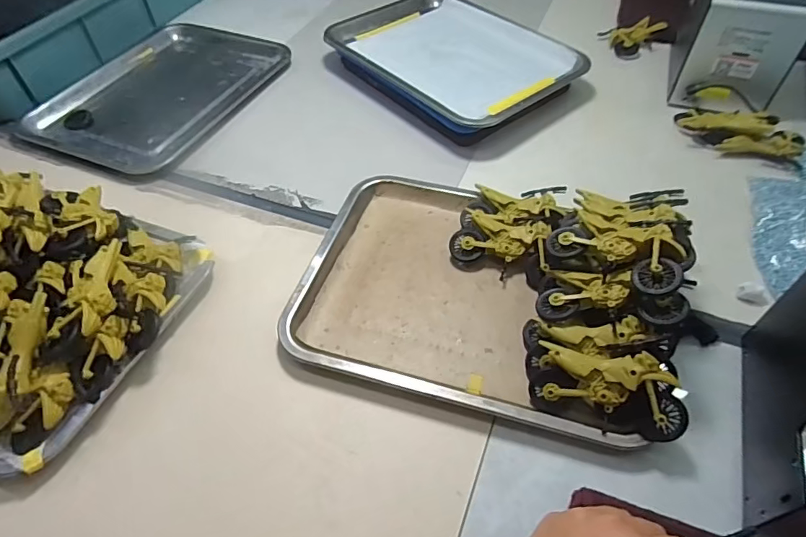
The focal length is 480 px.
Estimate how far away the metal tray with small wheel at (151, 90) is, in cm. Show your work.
Edge pixels: (13, 133), (291, 54)
Real size ~ 43.8 cm
Apparent size = sqrt((291 - 13)**2 + (133 - 54)**2) = 289 px
Depth = focal length * real size / apparent size = 480 * 43.8 / 289 = 72.7 cm
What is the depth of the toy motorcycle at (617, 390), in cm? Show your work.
Edge pixels: (529, 361), (689, 417)
Real size ~ 13.8 cm
Apparent size = sqrt((689 - 529)**2 + (417 - 361)**2) = 170 px
Depth = focal length * real size / apparent size = 480 * 13.8 / 170 = 39.0 cm
